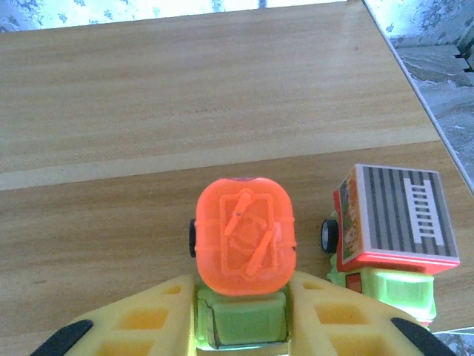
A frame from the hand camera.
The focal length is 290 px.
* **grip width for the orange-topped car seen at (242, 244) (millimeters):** 28
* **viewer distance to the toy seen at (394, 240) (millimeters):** 80
